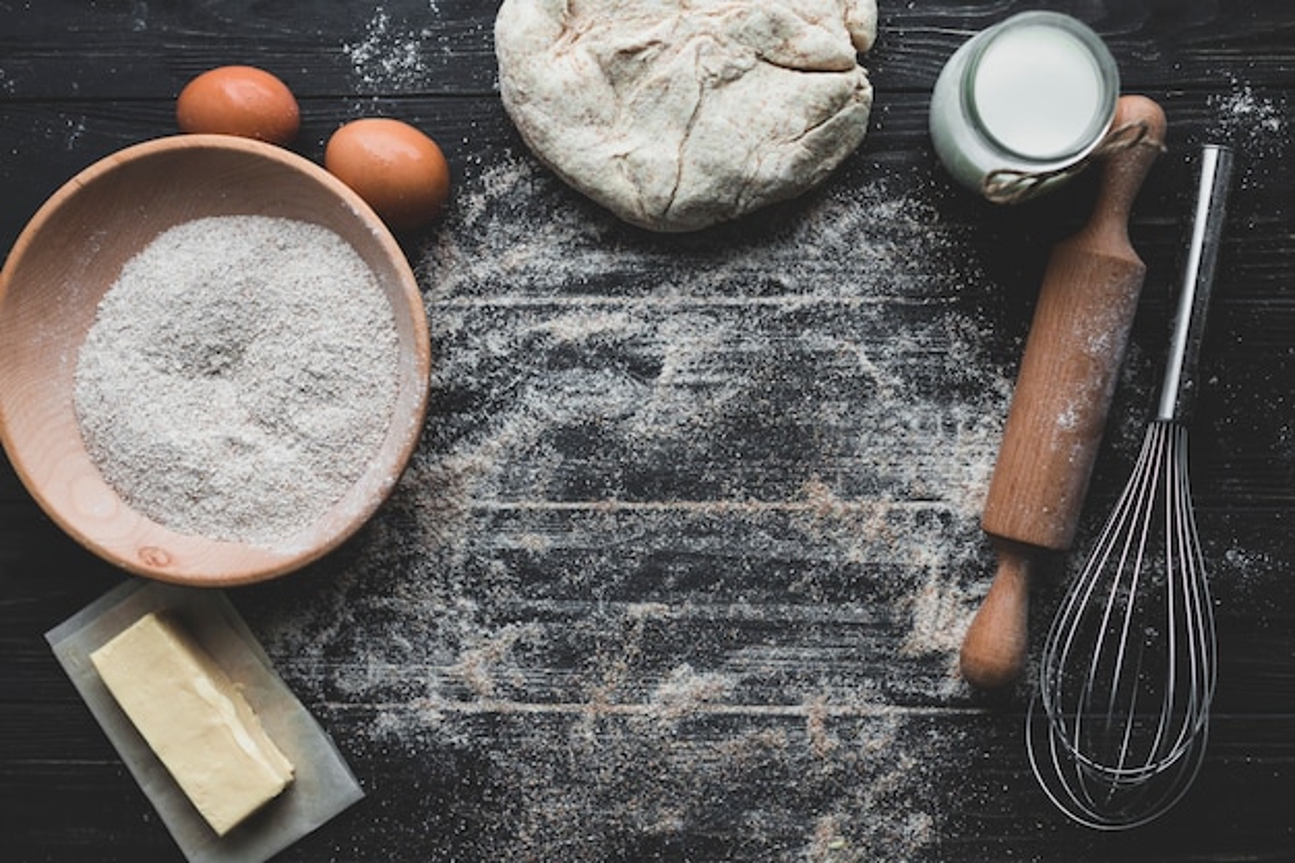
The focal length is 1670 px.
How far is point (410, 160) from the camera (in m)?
0.719
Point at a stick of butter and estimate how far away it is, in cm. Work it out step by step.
Location: (193, 721)
Edges: (125, 630), (261, 806)
Size in pixels = sqrt((261 - 125)**2 + (806 - 630)**2) = 222 px
Real size ~ 9.7 cm
Distance from the camera = focal length * real size / size in pixels = 1670 * 9.7 / 222 = 73.0 cm
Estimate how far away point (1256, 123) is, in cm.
75.3
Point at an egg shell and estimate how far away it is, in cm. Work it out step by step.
Location: (238, 104)
Edges: (178, 98), (300, 114)
Size in pixels = sqrt((300 - 178)**2 + (114 - 98)**2) = 123 px
Real size ~ 5.3 cm
Distance from the camera = focal length * real size / size in pixels = 1670 * 5.3 / 123 = 72.0 cm
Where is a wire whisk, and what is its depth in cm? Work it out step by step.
Location: (1138, 605)
Edges: (1101, 828), (1219, 152)
Size in pixels = sqrt((1219 - 1101)**2 + (828 - 152)**2) = 686 px
Real size ~ 31.2 cm
Distance from the camera = focal length * real size / size in pixels = 1670 * 31.2 / 686 = 76.0 cm
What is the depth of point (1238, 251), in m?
0.753
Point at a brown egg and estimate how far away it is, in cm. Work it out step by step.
Location: (392, 170)
Edges: (334, 133), (443, 205)
Size in pixels = sqrt((443 - 334)**2 + (205 - 133)**2) = 131 px
Real size ~ 5.7 cm
Distance from the camera = focal length * real size / size in pixels = 1670 * 5.7 / 131 = 72.7 cm
